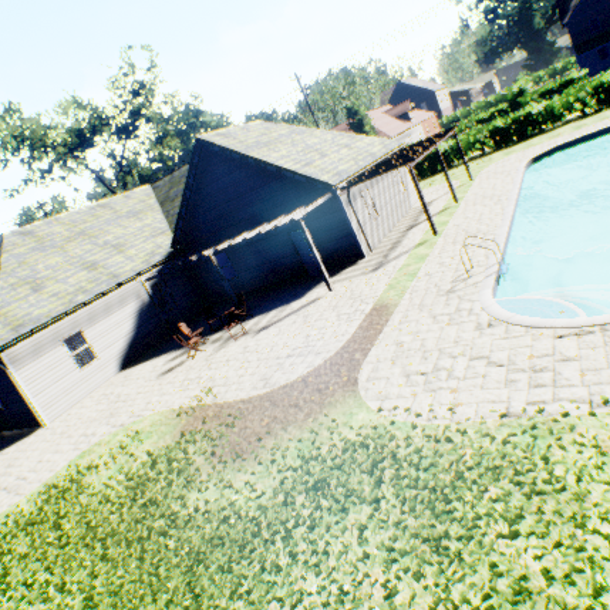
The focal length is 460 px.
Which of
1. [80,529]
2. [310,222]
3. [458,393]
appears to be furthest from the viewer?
[310,222]

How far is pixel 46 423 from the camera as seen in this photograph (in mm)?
17606

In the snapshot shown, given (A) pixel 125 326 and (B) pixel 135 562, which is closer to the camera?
(B) pixel 135 562

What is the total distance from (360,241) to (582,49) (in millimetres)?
52832

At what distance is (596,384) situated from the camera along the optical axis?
673 centimetres

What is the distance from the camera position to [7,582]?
8957 mm

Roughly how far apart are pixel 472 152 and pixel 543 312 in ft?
88.6

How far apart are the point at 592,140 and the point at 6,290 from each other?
28.8 meters

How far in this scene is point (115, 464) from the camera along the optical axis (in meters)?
11.7

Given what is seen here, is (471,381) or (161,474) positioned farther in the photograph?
(161,474)

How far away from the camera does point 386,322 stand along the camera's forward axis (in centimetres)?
1233

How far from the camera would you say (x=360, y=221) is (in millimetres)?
19997

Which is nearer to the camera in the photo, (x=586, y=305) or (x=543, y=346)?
(x=543, y=346)

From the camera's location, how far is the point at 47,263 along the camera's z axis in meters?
21.1

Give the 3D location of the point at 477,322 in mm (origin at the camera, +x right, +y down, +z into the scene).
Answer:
(3807, 342, 10049)

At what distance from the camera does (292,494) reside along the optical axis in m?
7.53

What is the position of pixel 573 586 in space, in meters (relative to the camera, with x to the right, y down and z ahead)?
(2.55, 2.64, 4.46)

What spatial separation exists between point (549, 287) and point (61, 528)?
15.1m

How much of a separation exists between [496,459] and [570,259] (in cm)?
1304

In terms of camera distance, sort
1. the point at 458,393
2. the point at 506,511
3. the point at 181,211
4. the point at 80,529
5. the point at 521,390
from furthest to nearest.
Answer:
1. the point at 181,211
2. the point at 80,529
3. the point at 458,393
4. the point at 521,390
5. the point at 506,511

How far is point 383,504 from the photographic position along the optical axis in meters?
6.54

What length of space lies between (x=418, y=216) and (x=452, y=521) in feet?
61.6

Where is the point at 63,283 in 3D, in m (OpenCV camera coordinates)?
(-10.60, -1.01, 20.09)
